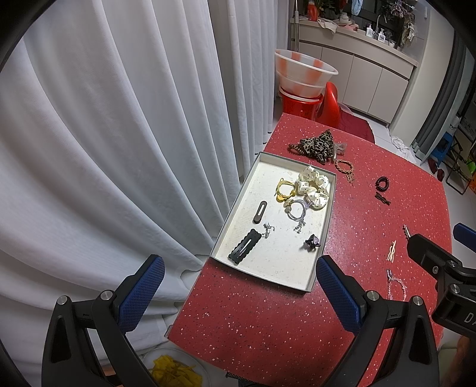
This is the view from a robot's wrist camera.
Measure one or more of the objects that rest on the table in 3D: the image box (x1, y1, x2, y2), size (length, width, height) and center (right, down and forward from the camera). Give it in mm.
- leopard print scrunchie: [288, 129, 334, 165]; [141, 83, 40]; [221, -126, 476] mm

